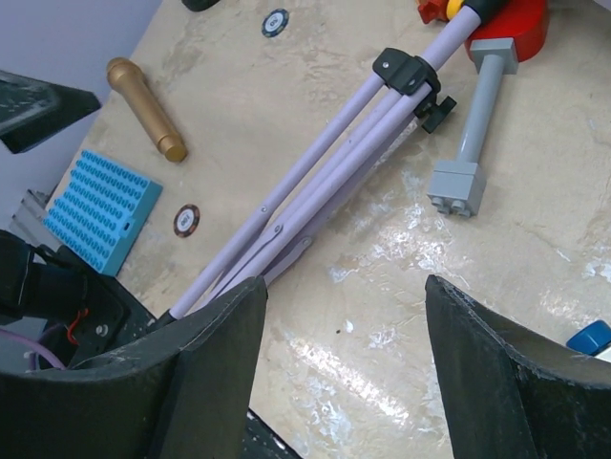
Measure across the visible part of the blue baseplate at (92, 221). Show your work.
Actual size ≈ 12.5 cm
Edge pixels: (76, 253), (123, 167)
Size in pixels = √((123 - 76)² + (253 - 167)²) = 98 px
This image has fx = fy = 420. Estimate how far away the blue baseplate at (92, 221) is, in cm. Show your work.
Depth = focal length · actual size / size in pixels = 420 · 12.5 / 98 = 53.6 cm
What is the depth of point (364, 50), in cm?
42.4
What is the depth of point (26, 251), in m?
0.444
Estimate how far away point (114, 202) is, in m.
0.525
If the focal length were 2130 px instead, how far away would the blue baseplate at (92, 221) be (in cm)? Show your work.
Depth = focal length · actual size / size in pixels = 2130 · 12.5 / 98 = 271.7 cm
